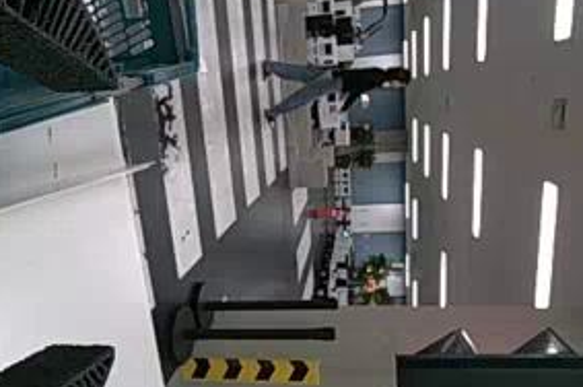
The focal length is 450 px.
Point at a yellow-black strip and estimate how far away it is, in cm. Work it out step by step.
Position in the image: (235, 369)
Opposite edges: (182, 371), (318, 371)
Span in pixels = 318 − 182 = 136 px
Real span ≈ 77.9 cm
Distance = focal length × real span / span in pixels = 450 × 77.9 / 136 = 257.8 cm
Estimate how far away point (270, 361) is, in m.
2.487
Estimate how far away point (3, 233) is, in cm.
39.0
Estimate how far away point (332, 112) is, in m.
8.980
